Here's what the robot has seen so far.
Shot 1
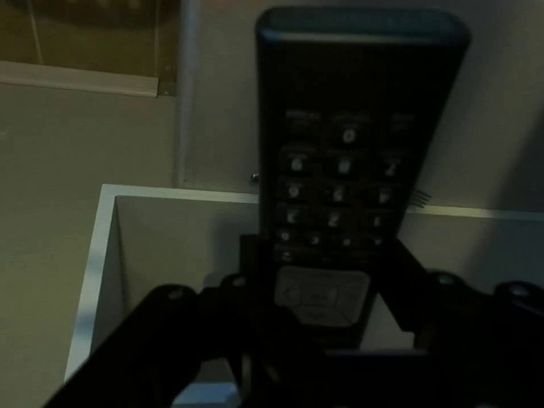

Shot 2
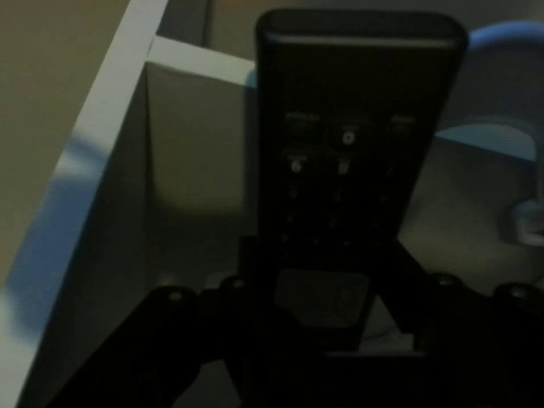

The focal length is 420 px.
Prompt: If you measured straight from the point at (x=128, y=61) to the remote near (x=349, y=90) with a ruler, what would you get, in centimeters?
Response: 7.9 cm

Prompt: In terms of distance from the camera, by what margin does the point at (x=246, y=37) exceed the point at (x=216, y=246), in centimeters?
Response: 12.3 cm

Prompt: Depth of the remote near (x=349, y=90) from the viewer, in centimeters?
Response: 10.2 cm

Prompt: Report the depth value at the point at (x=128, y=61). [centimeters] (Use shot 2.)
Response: 13.8 cm

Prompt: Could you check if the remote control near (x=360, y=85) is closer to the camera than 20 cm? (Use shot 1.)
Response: Yes

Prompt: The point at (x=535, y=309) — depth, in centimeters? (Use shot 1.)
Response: 11.5 cm

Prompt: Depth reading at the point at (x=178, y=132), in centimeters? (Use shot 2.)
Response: 16.6 cm

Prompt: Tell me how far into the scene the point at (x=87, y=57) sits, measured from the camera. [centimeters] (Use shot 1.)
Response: 115.5 cm

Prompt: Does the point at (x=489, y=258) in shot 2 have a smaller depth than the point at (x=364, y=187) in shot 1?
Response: No

